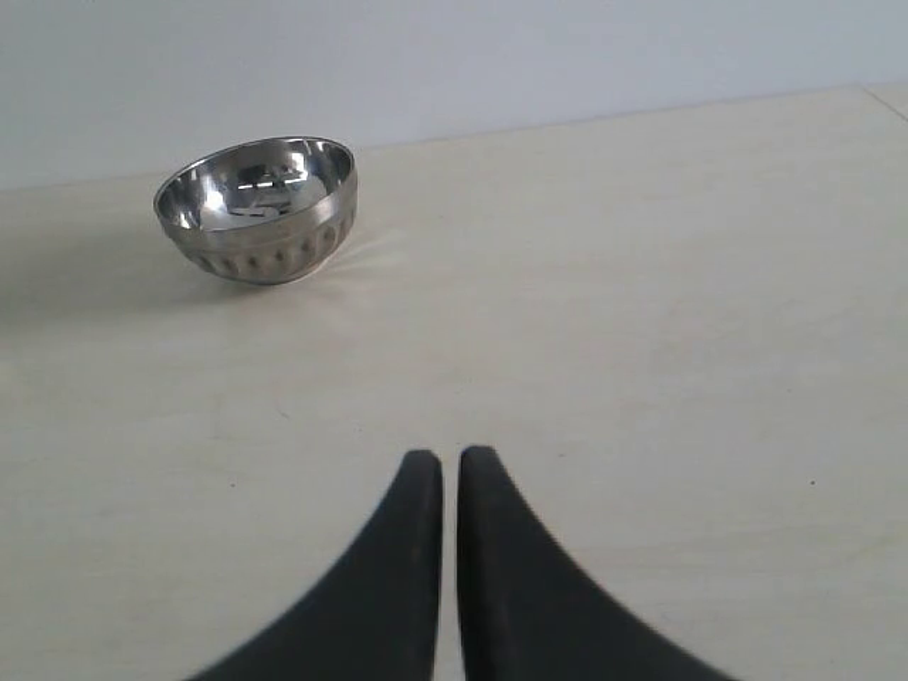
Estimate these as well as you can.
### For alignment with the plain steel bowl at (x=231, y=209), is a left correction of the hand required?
Yes

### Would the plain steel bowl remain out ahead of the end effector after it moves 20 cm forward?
Yes

